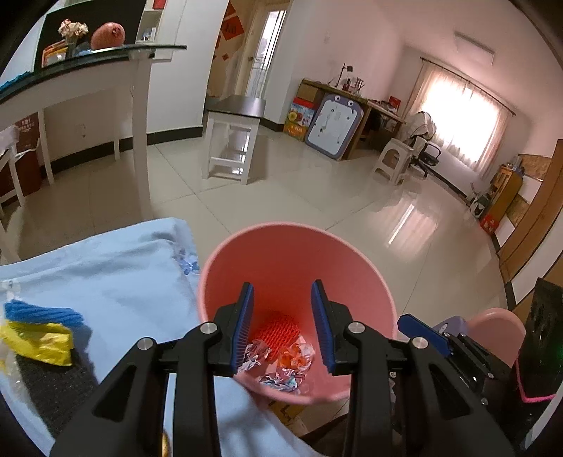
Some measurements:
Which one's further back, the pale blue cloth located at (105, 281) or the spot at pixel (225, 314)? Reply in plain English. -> Between the pale blue cloth located at (105, 281) and the spot at pixel (225, 314), the object deeper in the scene is the pale blue cloth located at (105, 281).
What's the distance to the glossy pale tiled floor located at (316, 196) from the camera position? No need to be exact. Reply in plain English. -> The glossy pale tiled floor located at (316, 196) is at a depth of 148 centimetres.
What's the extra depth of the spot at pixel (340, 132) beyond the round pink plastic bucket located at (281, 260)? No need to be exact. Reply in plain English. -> Along the optical axis, the spot at pixel (340, 132) lies beyond the round pink plastic bucket located at (281, 260) by 178 centimetres.
